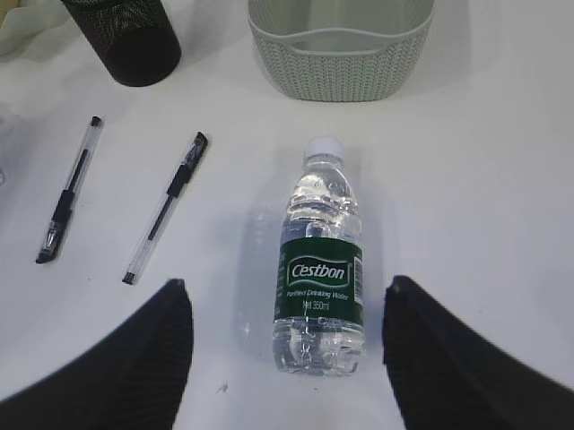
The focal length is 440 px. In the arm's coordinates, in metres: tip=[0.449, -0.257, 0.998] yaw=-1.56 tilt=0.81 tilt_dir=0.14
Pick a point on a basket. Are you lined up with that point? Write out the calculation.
Basket: at (341, 54)
Where the gripper would land if it went straight down: (314, 335)
Error right in the image ≈ 0.028 m
Error up in the image ≈ 0.209 m
Image right, in the arm's axes = (cos(yaw), sin(yaw)) = (cos(-1.56), sin(-1.56)) = (0.011, -1.000)
Image up, in the arm's axes = (-sin(yaw), cos(yaw)) = (1.000, 0.011)
Move = error right × image right + error up × image up = 0.028 × (0.011, -1.000) + 0.209 × (1.000, 0.011) = (0.209, -0.026) m
Target = tip + move = (0.449, -0.257) + (0.209, -0.026) = (0.658, -0.283) m
Length of the move = √(0.209² + (-0.026)²) = 0.211 m
Lined up (within 0.02 m)? 0.211 ≥ 0.02, so no
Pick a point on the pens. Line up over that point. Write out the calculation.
Pens: at (67, 192)
Where the gripper would land if it went straight down: (314, 335)
Error right in the image ≈ -0.221 m
Error up in the image ≈ 0.133 m
Image right, in the arm's axes = (cos(yaw), sin(yaw)) = (cos(-1.56), sin(-1.56)) = (0.011, -1.000)
Image up, in the arm's axes = (-sin(yaw), cos(yaw)) = (1.000, 0.011)
Move = error right × image right + error up × image up = -0.221 × (0.011, -1.000) + 0.133 × (1.000, 0.011) = (0.131, 0.222) m
Target = tip + move = (0.449, -0.257) + (0.131, 0.222) = (0.580, -0.035) m
Length of the move = √(0.131² + 0.222²) = 0.258 m
Lined up already (within 0.02 m)? 0.258 ≥ 0.02, so no
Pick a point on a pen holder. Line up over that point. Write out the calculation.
Pen holder: at (126, 37)
Where the gripper would land if it went straight down: (314, 335)
Error right in the image ≈ -0.164 m
Error up in the image ≈ 0.268 m
Image right, in the arm's axes = (cos(yaw), sin(yaw)) = (cos(-1.56), sin(-1.56)) = (0.011, -1.000)
Image up, in the arm's axes = (-sin(yaw), cos(yaw)) = (1.000, 0.011)
Move = error right × image right + error up × image up = -0.164 × (0.011, -1.000) + 0.268 × (1.000, 0.011) = (0.266, 0.167) m
Target = tip + move = (0.449, -0.257) + (0.266, 0.167) = (0.715, -0.090) m
Length of the move = √(0.266² + 0.167²) = 0.314 m
Lined up already (within 0.02 m)? 0.314 ≥ 0.02, so no
